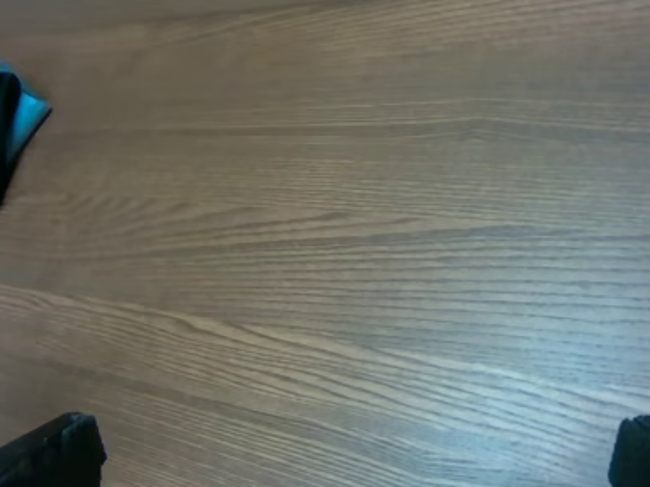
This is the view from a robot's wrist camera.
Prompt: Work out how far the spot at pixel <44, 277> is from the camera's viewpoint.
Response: 25.9 in

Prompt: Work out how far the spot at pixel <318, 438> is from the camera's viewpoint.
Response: 18.3 in

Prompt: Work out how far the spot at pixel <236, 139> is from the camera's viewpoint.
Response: 24.2 in

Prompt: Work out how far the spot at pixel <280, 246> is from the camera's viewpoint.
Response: 21.4 in

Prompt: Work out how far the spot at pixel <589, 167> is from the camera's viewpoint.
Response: 17.7 in

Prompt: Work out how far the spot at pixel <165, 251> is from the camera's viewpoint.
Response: 23.6 in

